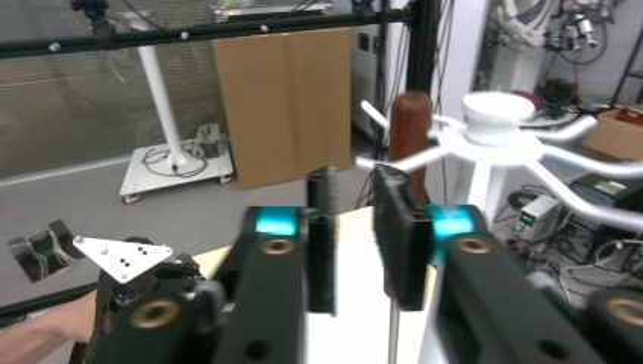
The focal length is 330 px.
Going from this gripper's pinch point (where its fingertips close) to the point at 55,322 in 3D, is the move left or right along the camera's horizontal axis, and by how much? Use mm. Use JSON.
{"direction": "left", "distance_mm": 335}

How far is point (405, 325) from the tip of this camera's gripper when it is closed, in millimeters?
482

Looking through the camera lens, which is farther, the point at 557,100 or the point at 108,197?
the point at 557,100

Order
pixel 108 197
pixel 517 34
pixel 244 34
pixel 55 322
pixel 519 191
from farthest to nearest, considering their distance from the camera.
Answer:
pixel 517 34, pixel 108 197, pixel 519 191, pixel 244 34, pixel 55 322

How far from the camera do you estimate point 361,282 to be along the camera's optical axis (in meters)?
0.598

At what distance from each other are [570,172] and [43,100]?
134.97 inches

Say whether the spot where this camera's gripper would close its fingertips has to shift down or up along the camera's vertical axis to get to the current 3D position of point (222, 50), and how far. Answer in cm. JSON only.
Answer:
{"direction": "up", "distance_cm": 65.4}

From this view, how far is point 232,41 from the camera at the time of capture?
1.624 m

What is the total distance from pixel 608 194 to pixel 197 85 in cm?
237.2

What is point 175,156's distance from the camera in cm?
217.6

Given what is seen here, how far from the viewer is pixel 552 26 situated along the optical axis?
7.624 feet

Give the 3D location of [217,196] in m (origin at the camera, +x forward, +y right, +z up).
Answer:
(2.003, -0.632, -0.093)

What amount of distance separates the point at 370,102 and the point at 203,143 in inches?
45.75

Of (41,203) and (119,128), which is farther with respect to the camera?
(119,128)

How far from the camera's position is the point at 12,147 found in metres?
2.227

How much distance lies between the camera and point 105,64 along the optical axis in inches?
85.08

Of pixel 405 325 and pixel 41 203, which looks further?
pixel 41 203

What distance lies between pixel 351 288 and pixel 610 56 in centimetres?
301.4

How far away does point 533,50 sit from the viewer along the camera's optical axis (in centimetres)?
243.6

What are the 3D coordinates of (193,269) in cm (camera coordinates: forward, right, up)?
(42.7, -16.7, -11.5)

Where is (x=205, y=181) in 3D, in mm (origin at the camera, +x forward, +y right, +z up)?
(2156, -760, -1)

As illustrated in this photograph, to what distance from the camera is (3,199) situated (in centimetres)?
210.9

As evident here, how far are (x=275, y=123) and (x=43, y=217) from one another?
4.801 feet

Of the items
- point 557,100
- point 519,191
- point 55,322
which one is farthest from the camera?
point 557,100

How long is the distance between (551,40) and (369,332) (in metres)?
2.721

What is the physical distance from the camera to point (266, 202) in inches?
76.02

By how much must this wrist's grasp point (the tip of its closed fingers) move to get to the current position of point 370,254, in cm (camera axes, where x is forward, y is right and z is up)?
(54.6, 8.9, -13.9)
